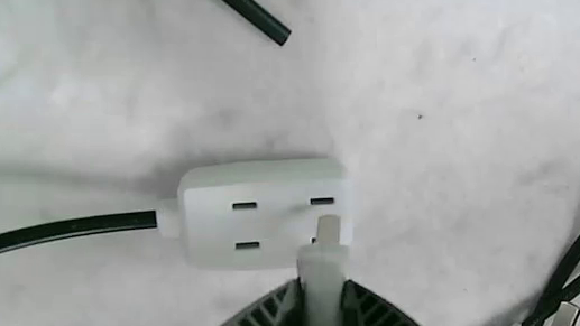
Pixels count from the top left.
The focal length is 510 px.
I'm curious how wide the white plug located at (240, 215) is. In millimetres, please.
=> 33 mm.
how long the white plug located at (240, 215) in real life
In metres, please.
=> 0.057 m.
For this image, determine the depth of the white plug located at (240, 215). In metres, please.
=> 0.149 m.
